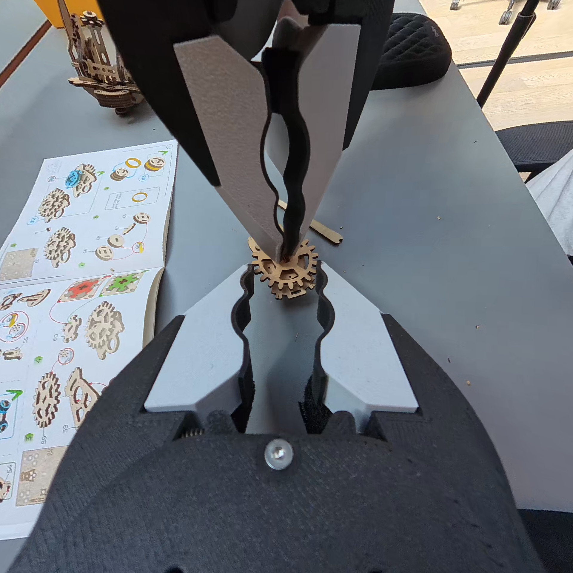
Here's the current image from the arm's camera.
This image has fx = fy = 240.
The surface at (261, 263) is how far from the camera?
A. 0.153 m
B. 0.022 m
C. 0.042 m
D. 0.081 m
A. 0.153 m
Checking: how far is the surface at (434, 301) from my camera right now?
A. 0.163 m
B. 0.082 m
C. 0.042 m
A. 0.163 m
Where along the depth axis is the surface at (32, 255), counting from the camera?
A. 0.198 m
B. 0.097 m
A. 0.198 m
From the camera's viewpoint, is the surface at (556, 244) closer in than the surface at (561, 124)?
A. No
B. Yes
B. Yes
Distance of the surface at (434, 301) relative to the surface at (158, 183)?
A. 0.470 m
B. 0.253 m
B. 0.253 m
How far apart, point to point, are the surface at (561, 124) and the surface at (32, 255)?
A. 0.707 m
B. 0.339 m
A. 0.707 m
What's the depth of the surface at (396, 184) in this frame?
A. 0.334 m
B. 0.536 m
C. 0.129 m
D. 0.208 m
D. 0.208 m
